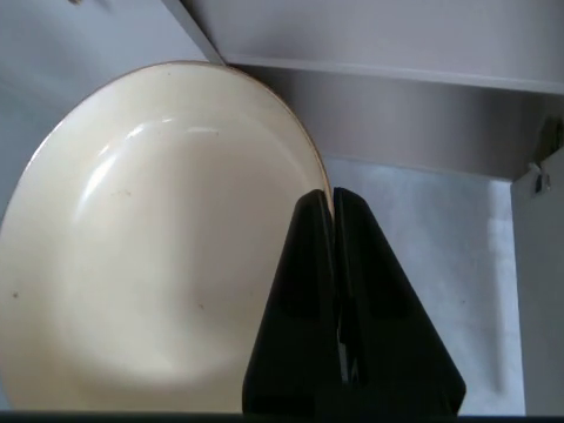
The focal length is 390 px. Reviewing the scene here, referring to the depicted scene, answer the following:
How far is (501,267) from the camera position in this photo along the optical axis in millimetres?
647

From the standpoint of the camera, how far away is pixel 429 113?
0.635m

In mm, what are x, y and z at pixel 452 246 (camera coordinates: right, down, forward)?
(307, 62, 674)

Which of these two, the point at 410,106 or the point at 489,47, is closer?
the point at 489,47

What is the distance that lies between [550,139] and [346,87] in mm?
338

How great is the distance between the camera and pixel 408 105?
0.646 m

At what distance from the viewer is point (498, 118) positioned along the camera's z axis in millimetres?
601

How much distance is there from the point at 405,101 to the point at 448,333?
407 mm

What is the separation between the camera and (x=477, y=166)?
2.048 ft

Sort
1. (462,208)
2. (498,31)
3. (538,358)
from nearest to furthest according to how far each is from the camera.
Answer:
(498,31)
(538,358)
(462,208)

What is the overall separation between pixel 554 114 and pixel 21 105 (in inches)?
30.96

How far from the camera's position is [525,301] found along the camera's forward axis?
0.530 metres

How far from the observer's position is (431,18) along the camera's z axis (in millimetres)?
361

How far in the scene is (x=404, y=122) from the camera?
0.650 meters

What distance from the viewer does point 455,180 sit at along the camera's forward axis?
0.693 meters

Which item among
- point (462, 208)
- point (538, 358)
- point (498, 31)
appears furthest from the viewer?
point (462, 208)

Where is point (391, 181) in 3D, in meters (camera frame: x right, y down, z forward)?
(0.209, -0.057, 0.720)

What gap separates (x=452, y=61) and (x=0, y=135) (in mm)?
660

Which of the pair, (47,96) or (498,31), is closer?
(498,31)

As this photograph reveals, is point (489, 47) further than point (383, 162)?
No

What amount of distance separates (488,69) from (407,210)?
0.379m

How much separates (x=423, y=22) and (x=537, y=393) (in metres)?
0.480

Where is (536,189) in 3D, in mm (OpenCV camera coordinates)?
(348, -30, 505)
